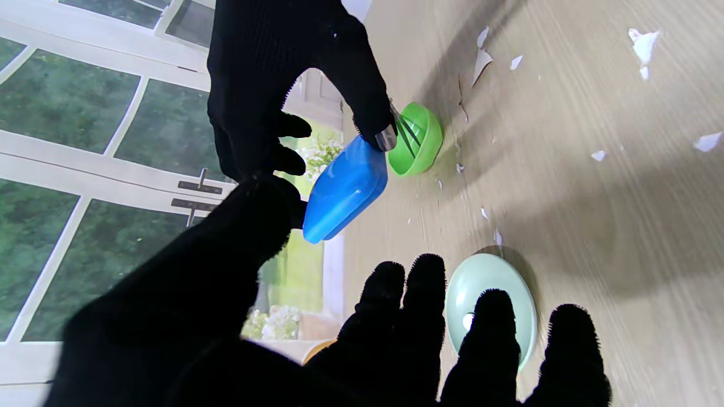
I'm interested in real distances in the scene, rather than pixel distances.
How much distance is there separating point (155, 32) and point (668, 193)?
96.7 centimetres

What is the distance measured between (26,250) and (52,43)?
0.441 meters

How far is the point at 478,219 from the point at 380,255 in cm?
16.5

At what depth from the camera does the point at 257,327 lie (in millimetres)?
555

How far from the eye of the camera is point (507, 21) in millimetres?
297

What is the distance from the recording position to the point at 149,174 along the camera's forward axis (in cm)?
60.2

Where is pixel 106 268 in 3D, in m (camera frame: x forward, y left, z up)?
(0.505, 0.434, -0.105)

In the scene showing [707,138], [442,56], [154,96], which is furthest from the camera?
[154,96]

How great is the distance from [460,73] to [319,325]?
0.499 metres

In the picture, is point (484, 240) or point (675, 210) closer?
point (675, 210)

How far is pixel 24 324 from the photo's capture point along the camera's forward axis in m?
0.426

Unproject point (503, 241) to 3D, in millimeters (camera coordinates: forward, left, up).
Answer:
(254, -111, -30)

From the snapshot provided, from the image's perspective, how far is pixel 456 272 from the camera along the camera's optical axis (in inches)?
11.20

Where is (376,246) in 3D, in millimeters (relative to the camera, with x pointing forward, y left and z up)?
(424, -11, -57)

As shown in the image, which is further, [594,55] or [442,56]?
[442,56]

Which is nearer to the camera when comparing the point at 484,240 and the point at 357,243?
the point at 484,240

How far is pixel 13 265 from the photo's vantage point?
18.05 inches

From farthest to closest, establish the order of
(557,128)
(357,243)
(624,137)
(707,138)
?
(357,243) > (557,128) > (624,137) > (707,138)

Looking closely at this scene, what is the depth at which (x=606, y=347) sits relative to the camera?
7.08 inches

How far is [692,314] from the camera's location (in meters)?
0.151

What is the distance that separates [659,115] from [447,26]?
0.275 metres

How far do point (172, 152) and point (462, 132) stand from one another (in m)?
0.601

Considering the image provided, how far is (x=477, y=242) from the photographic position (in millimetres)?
277
